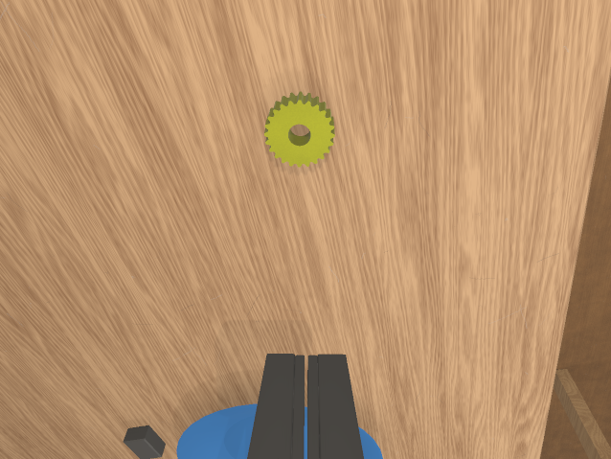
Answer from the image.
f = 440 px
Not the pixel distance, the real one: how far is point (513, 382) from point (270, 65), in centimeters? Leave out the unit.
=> 35.8
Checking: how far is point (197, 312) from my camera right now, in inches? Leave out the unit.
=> 14.6
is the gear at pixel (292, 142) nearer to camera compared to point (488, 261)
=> yes
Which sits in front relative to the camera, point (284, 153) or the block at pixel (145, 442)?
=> point (284, 153)
